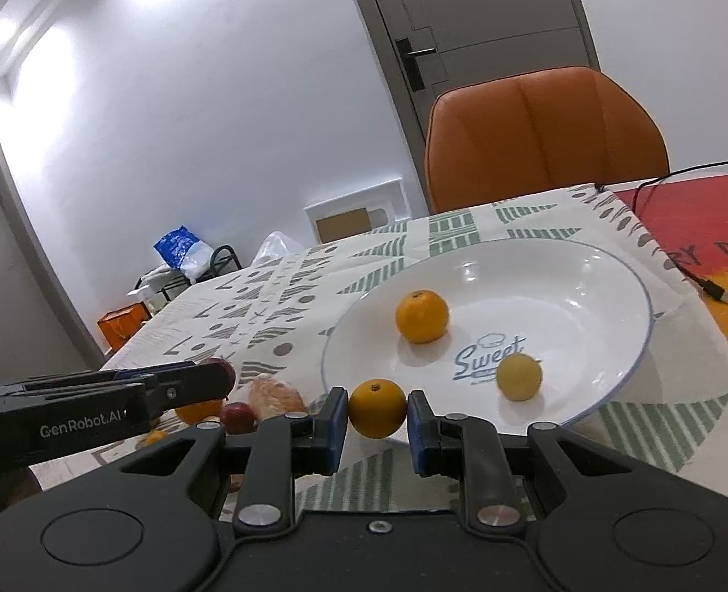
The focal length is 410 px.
closest to cam between the peeled citrus located at <275, 397> and the small yellow fruit located at <519, 377>? The small yellow fruit.
Need the closer of the spot at pixel <257, 588> and the spot at pixel <261, 308> to the camera. The spot at pixel <257, 588>.
Of the two, the spot at pixel <42, 279> and the spot at pixel <428, 37>, which is closest to the camera? The spot at pixel <428, 37>, it seems.
Can you tell if the spot at pixel <96, 414> is closer to the camera than the spot at pixel <602, 46>? Yes or no? Yes.
What's the camera's distance to the spot at pixel <435, 441>? Roughly 9.4 centimeters.
Estimate the distance that separates the small yellow fruit located at <519, 377> and the peeled citrus located at <275, 397>. About 16.5 centimeters, straight-line.
how far away is the spot at pixel <428, 37> from the spot at pixel <42, 279> Just about 270.2 centimeters.
